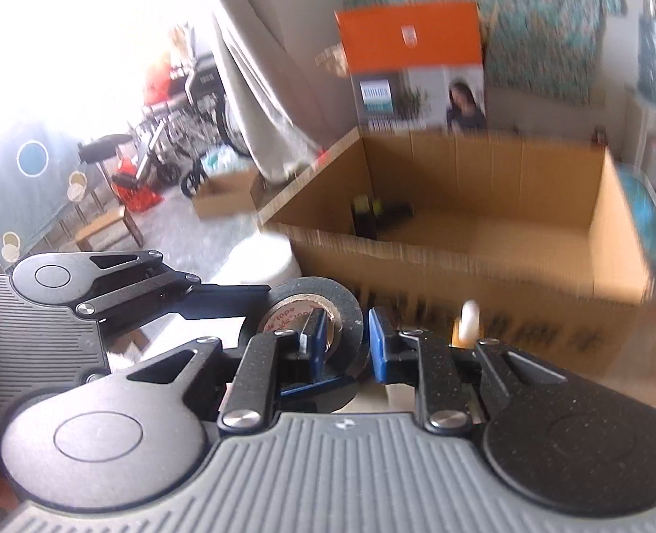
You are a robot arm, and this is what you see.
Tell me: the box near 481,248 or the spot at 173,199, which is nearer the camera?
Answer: The box near 481,248
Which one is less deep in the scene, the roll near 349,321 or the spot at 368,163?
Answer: The roll near 349,321
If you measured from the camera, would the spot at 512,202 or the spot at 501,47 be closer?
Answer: The spot at 512,202
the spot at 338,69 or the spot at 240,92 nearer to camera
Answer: The spot at 338,69
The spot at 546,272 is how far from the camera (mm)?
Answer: Approx. 332 mm
